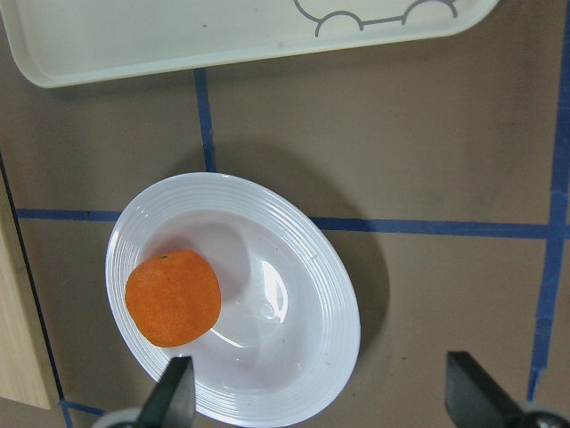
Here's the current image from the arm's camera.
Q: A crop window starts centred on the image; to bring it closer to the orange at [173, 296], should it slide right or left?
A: left
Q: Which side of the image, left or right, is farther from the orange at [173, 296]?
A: right
